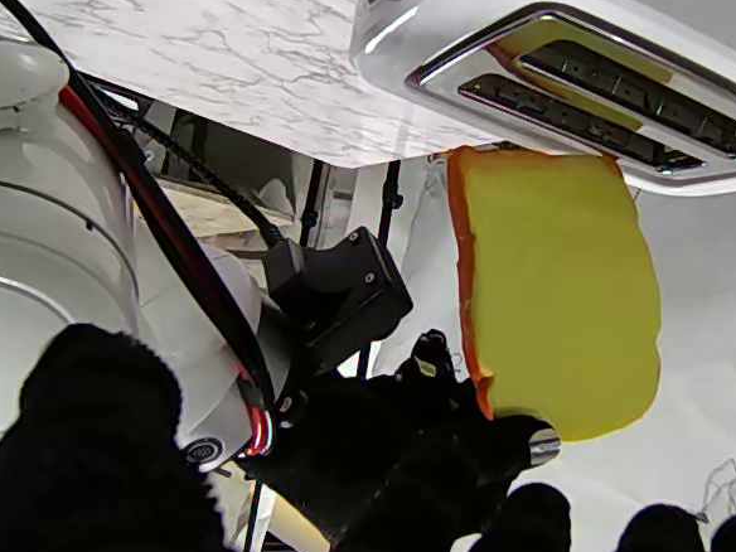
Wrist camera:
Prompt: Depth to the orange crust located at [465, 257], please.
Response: The distance between the lens and the orange crust located at [465, 257] is 0.301 m.

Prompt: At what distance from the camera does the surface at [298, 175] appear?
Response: The surface at [298, 175] sits 1.865 m from the camera.

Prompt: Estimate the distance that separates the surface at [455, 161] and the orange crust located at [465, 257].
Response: A string stretched from the surface at [455, 161] to the orange crust located at [465, 257] would measure 0.044 m.

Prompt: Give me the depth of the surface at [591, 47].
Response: Looking through the camera, the surface at [591, 47] is about 0.227 m away.

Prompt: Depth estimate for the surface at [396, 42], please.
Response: The depth of the surface at [396, 42] is 0.251 m.

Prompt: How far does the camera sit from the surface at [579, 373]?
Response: The camera is separated from the surface at [579, 373] by 0.306 m.

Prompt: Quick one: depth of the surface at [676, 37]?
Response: Seen from the camera, the surface at [676, 37] lies at a depth of 0.206 m.

